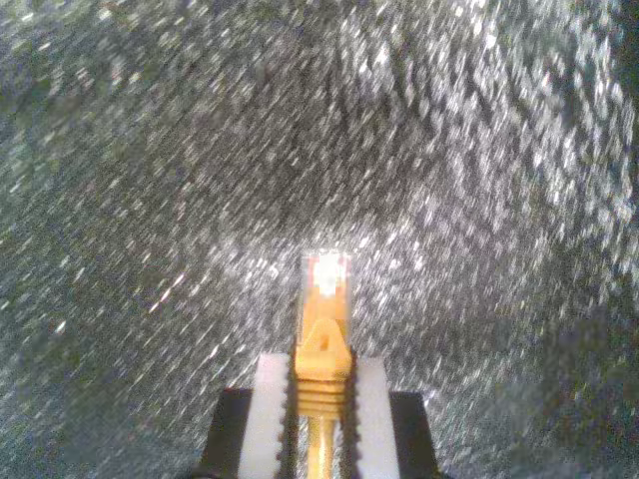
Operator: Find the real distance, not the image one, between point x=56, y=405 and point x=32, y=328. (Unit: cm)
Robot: 4.1 centimeters
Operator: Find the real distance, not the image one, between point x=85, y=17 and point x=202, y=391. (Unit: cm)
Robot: 17.8 centimeters
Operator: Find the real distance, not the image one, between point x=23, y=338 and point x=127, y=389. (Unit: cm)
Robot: 5.4 centimeters
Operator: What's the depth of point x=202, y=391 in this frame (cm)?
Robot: 30.1 centimeters
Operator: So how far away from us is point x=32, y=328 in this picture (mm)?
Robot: 289 millimeters
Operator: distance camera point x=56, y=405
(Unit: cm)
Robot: 29.9 centimeters
